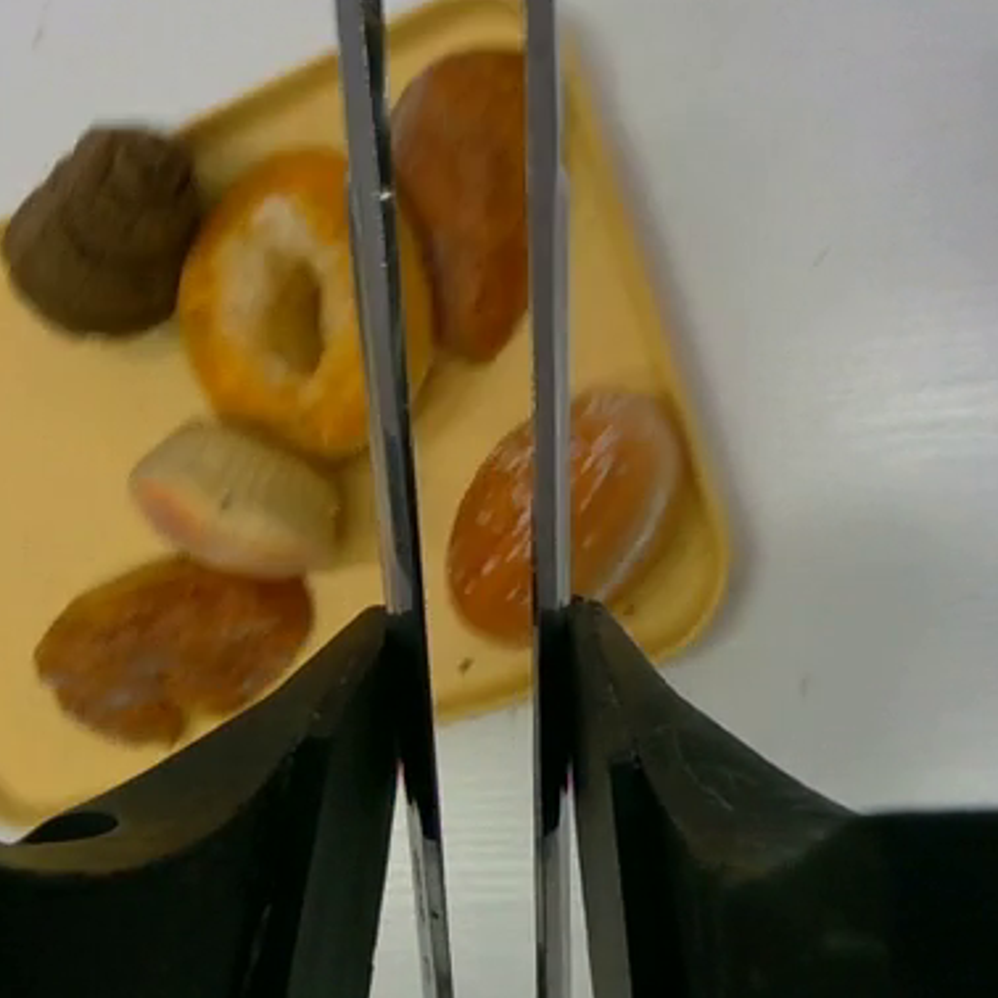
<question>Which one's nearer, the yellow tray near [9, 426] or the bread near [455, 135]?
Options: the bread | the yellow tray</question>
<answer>the bread</answer>
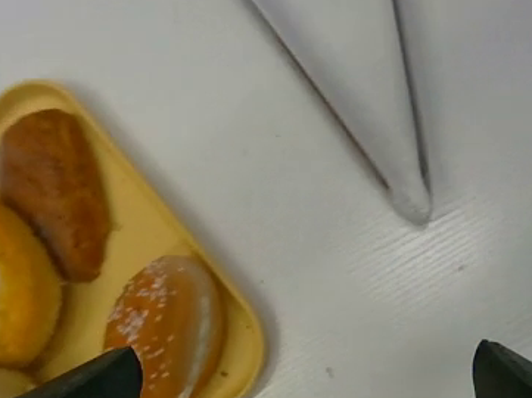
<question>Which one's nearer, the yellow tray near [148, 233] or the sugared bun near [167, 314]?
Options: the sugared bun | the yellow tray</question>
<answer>the sugared bun</answer>
